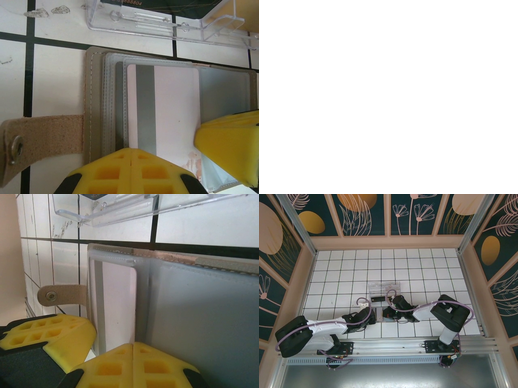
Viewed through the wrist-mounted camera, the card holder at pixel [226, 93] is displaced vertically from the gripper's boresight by 0.016m up.
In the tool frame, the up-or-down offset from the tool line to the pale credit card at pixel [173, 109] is 0.017m up.
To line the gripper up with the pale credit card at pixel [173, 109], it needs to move 0.029m to the right.
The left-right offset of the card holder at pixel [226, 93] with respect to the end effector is 0.081m to the right.
